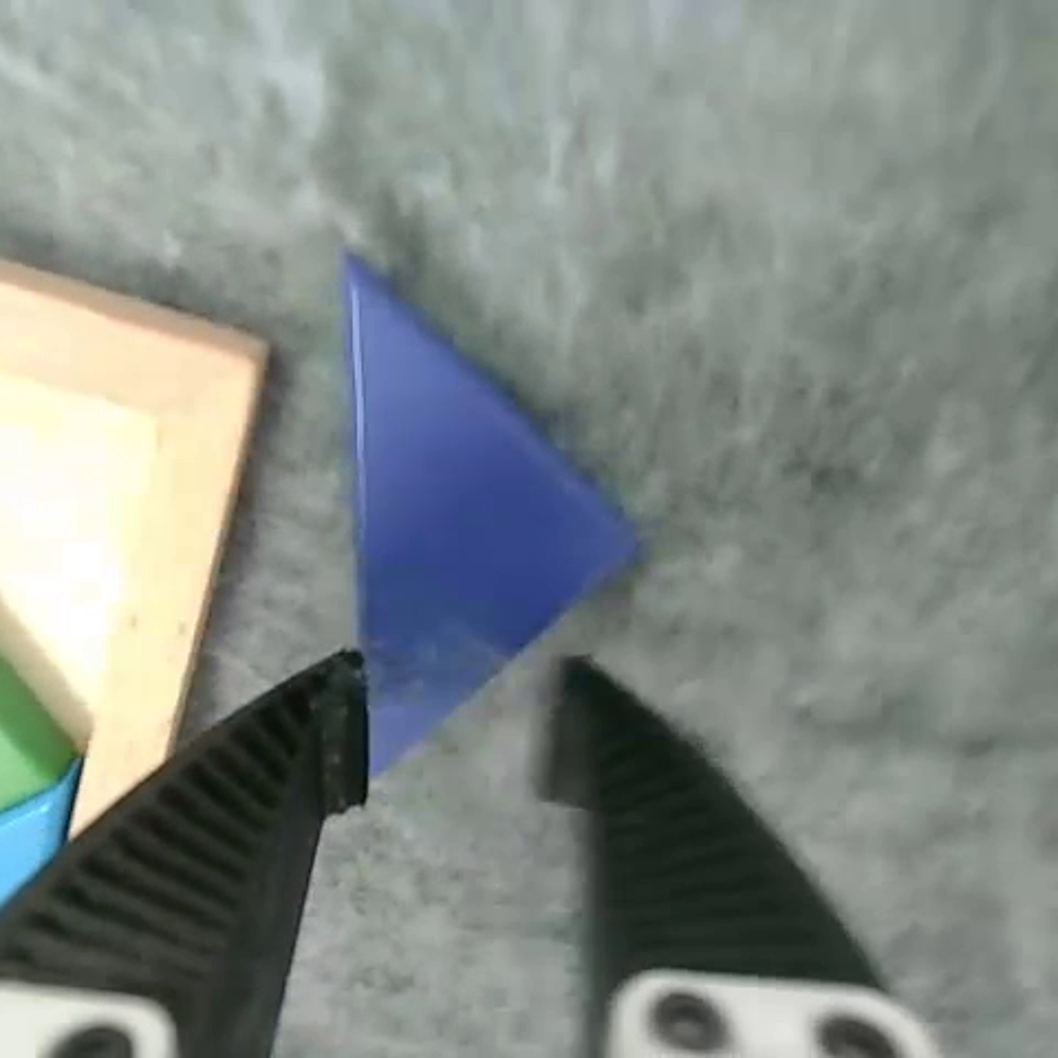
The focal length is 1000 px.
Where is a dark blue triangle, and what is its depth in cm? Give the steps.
Position in the image: (455, 519)
Opposite edges: (355, 525), (631, 523)
Size in pixels = √((631 − 355)² + (525 − 523)²) = 276 px
Actual size ≈ 3.4 cm
Distance = focal length × actual size / size in pixels = 1000 × 3.4 / 276 = 12.3 cm
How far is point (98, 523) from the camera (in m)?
0.131
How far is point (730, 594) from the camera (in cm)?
13.8
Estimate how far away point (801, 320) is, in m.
0.124
